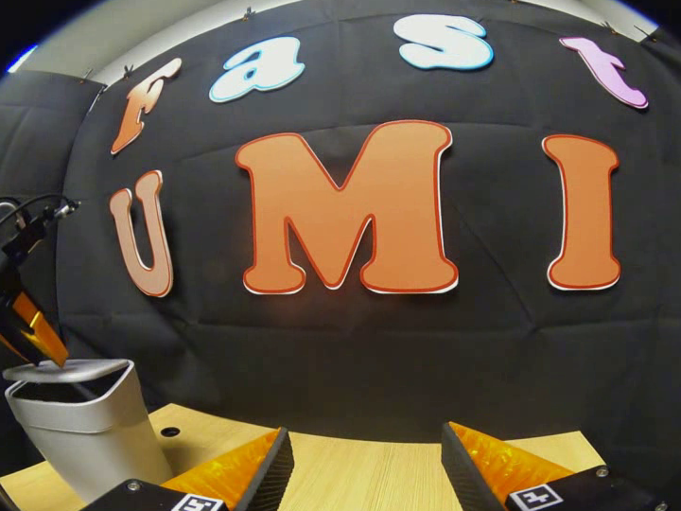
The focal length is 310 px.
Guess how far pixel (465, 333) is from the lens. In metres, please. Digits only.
0.418

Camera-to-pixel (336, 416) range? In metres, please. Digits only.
0.505

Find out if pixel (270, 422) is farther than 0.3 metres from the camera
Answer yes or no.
yes

